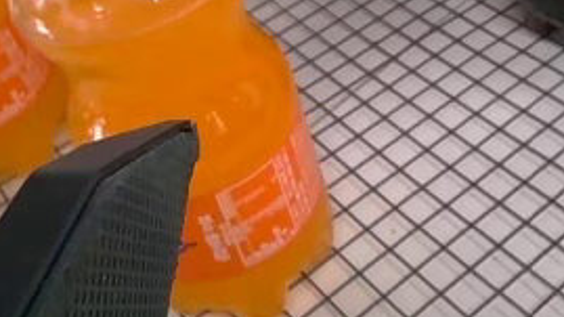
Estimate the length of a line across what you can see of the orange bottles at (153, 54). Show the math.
True span ≈ 4.8 cm
Edges: (67, 85), (253, 20)
Apparent span = √((253 − 67)² + (85 − 20)²) = 197 px
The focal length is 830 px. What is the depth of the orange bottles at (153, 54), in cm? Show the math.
Depth = focal length × true span / apparent span = 830 × 4.8 / 197 = 20.2 cm
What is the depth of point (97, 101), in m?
0.200
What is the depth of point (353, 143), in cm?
30.9
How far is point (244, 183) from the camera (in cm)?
21.7
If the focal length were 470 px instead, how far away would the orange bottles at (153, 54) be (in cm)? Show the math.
Depth = focal length × true span / apparent span = 470 × 4.8 / 197 = 11.5 cm
